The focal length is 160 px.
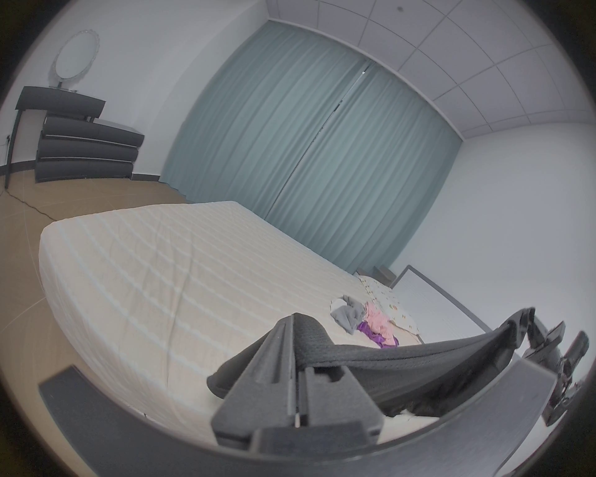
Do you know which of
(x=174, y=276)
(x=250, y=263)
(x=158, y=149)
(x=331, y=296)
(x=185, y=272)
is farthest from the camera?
(x=158, y=149)

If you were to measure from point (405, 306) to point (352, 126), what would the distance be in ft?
6.514

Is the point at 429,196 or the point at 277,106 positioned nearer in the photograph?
the point at 277,106

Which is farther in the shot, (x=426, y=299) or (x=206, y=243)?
(x=426, y=299)

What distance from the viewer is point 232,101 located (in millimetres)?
1491

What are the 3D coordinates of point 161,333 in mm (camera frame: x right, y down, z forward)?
(-291, 204, 251)

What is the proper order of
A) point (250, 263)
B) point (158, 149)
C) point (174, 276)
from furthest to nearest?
point (158, 149) > point (250, 263) > point (174, 276)

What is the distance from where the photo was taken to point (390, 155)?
1.581 meters

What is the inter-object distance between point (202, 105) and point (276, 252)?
213.6 cm

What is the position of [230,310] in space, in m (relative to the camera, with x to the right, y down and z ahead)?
(-0.198, 0.214, 0.437)

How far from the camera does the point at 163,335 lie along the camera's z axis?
0.816 feet

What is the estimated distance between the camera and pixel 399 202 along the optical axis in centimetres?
172.3

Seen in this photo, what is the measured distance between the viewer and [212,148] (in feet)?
5.442

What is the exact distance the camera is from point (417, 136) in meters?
1.488

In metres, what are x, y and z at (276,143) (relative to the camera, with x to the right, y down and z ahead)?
(-0.223, -1.057, 1.619)

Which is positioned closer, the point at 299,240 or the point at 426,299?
the point at 426,299

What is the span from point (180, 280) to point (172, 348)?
8.33 inches

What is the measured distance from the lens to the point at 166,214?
0.620 m

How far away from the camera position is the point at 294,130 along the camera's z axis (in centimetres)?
157.4

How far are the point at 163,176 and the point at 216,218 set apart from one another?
1.775 m

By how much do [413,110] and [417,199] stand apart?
116.2 cm

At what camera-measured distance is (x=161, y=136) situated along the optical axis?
4.581 ft

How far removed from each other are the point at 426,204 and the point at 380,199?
0.710 m
